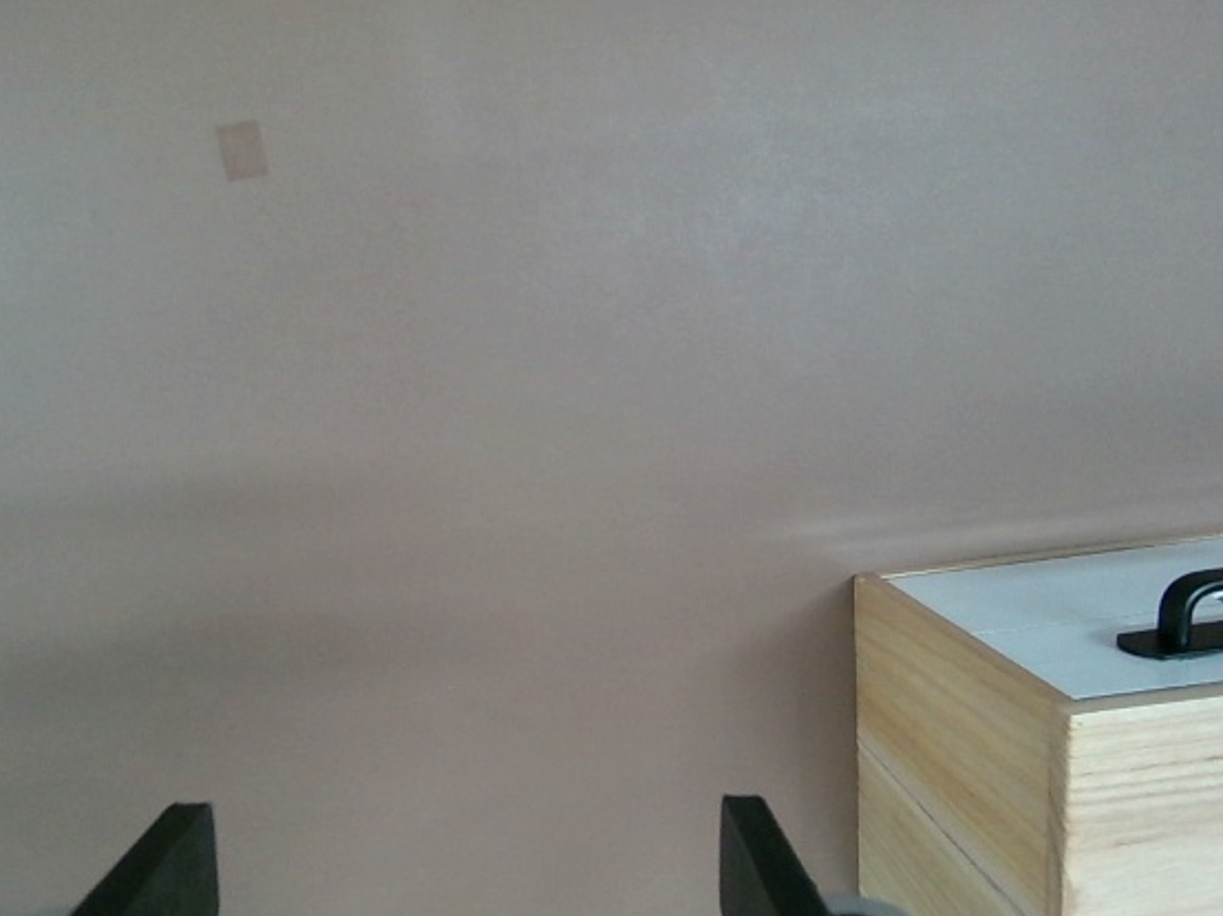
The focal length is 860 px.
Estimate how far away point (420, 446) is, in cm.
51.4
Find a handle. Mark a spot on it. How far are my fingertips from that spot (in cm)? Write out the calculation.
Where the fingertips would meet: pixel (472, 816), depth ≈ 16.4 cm
Handle: pixel (1177, 638), depth ≈ 39.7 cm
Ahead = object depth - fingertip depth = 39.7 - 16.4 = 23.3 cm
Right of the fingertips ≈ 31.6 cm
Down from the fingertips ≈ 0.6 cm
Distance = sqrt(ahead^2 + right^2 + down^2) = sqrt(23.3^2 + 31.6^2 + 0.6^2) = 39.3 cm
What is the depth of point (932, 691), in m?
0.47
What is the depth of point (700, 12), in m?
0.47
